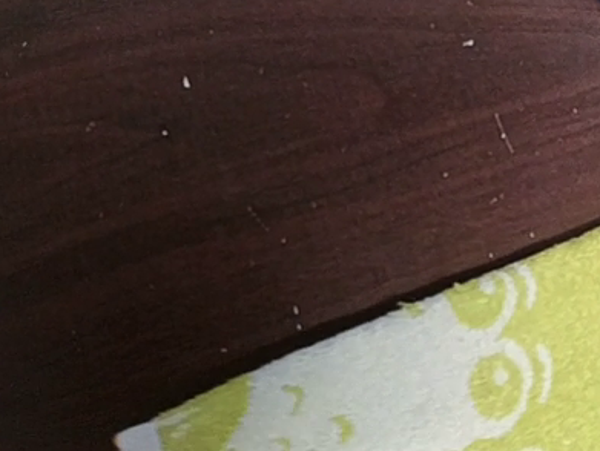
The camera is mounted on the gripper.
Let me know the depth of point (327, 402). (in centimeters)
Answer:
Somewhere near 16.9 cm.
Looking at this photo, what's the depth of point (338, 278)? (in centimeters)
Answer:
The depth is 18.3 cm.
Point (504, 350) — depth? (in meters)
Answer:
Around 0.180 m.
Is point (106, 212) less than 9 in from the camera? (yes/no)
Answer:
Yes.
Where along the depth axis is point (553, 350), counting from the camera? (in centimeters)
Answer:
Depth: 18.3 cm.
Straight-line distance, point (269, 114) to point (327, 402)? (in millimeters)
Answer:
I'd say 106 mm.
